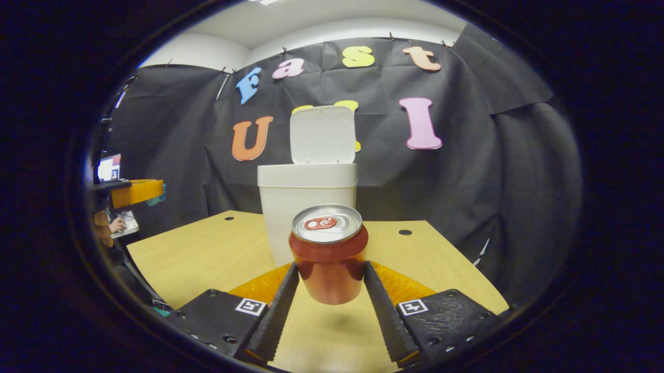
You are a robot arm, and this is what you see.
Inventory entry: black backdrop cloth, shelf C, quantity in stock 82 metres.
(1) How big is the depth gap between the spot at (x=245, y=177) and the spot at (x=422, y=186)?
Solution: 22.0 cm
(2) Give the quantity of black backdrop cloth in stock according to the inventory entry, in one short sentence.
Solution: The inventory entry lists 82 metres of black backdrop cloth in stock.
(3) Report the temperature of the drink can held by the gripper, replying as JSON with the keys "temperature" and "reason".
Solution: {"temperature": null, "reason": "The can's temperature can't be told from a photo."}
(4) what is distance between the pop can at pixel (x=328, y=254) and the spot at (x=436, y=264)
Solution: 41.4 cm
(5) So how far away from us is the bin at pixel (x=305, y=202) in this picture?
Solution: 29.4 cm
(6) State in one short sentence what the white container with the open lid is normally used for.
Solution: It is normally used for holding rubbish until it is emptied.
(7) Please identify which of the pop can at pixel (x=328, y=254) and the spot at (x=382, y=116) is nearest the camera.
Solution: the pop can at pixel (x=328, y=254)
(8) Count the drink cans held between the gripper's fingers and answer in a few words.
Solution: Just one can.
